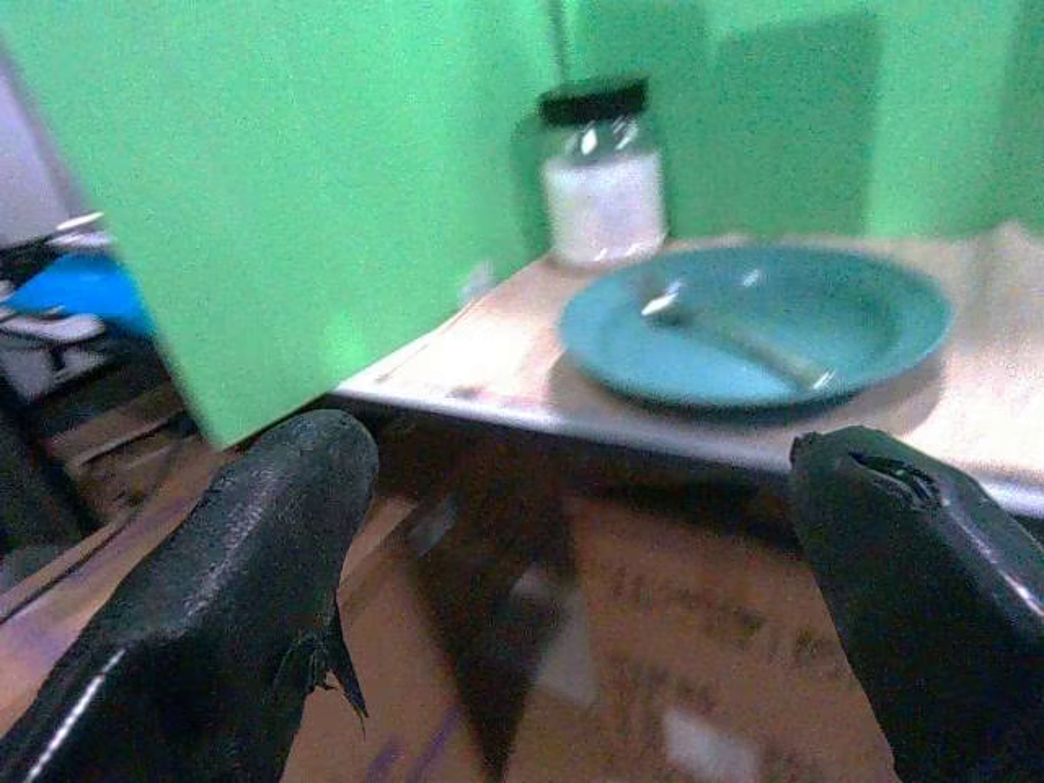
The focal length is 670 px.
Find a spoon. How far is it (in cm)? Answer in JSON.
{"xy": [664, 309], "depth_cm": 45.1}
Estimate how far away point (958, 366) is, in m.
0.358
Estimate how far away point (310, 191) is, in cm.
42.1
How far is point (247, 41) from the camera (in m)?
0.376
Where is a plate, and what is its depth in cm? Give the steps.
Pixel: (865, 317)
Opposite edges: (560, 327), (948, 327)
Apparent size = 948 - 560 = 388 px
Real size: about 21.1 cm
Distance from the camera = focal length * real size / apparent size = 670 * 21.1 / 388 = 36.4 cm
